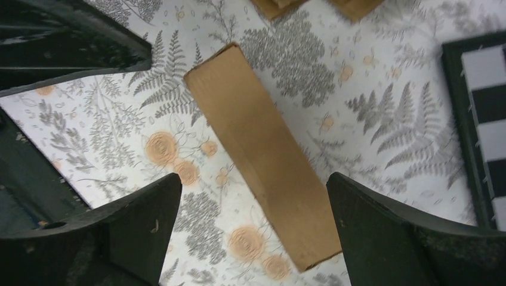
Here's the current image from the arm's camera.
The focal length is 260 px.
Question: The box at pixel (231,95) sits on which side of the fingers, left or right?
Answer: left

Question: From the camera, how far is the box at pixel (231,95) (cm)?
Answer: 19.9 cm

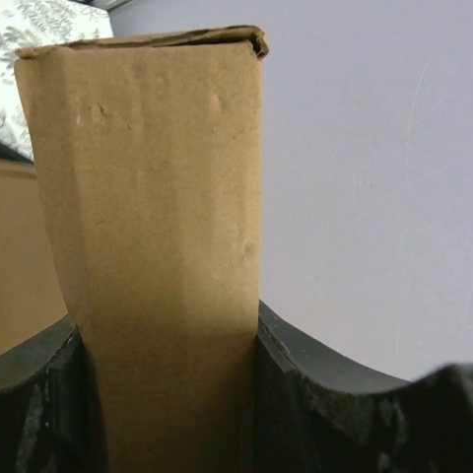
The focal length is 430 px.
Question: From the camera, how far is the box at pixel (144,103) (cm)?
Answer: 7.5 cm

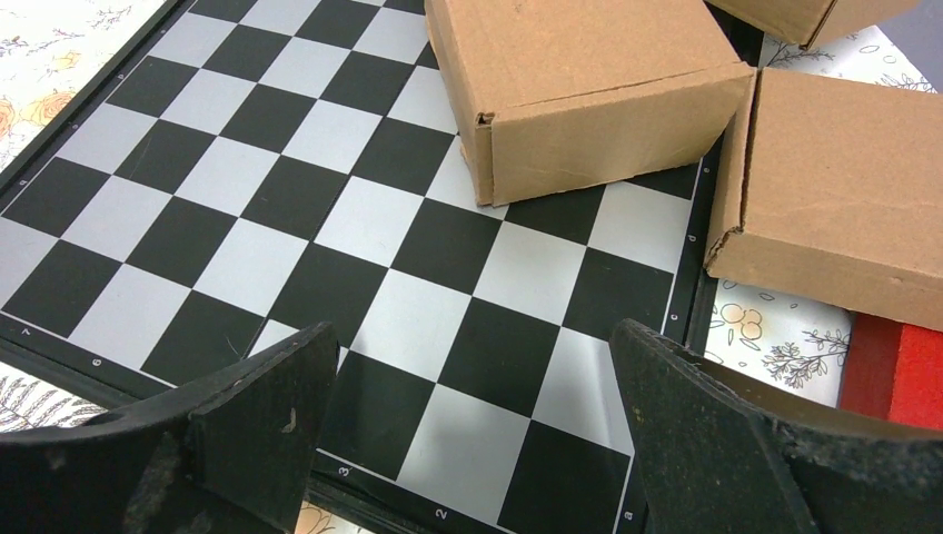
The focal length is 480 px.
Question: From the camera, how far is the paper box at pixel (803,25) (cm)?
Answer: 20.6 cm

